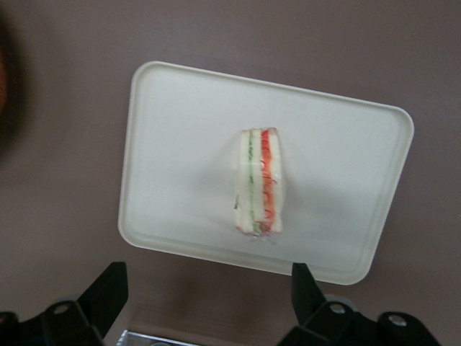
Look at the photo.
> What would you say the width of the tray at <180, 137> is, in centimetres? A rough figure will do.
27 centimetres.
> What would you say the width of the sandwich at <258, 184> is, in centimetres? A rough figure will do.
6 centimetres.
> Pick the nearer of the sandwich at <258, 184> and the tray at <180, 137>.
The sandwich.
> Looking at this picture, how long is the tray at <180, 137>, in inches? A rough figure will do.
15 inches.
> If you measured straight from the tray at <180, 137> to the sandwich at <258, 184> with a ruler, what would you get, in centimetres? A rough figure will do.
13 centimetres.
